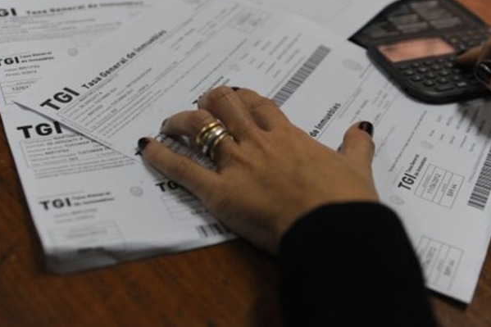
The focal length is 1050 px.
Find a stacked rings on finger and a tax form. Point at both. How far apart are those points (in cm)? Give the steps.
Stacked rings on finger: pixel (211, 138), depth ≈ 56.7 cm
Tax form: pixel (319, 101), depth ≈ 63.4 cm
Difference in the image plane ≈ 6.5 cm
Depth difference = 63.4 - 56.7 = 6.7 cm
Straight-line distance = √(difference in the image plane² + depth difference²) = √(6.5² + 6.7²) = 9.3 cm
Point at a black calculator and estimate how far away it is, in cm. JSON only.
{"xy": [426, 46], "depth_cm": 69.7}
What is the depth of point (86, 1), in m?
0.693
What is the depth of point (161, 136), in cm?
58.6
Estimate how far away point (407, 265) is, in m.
0.509
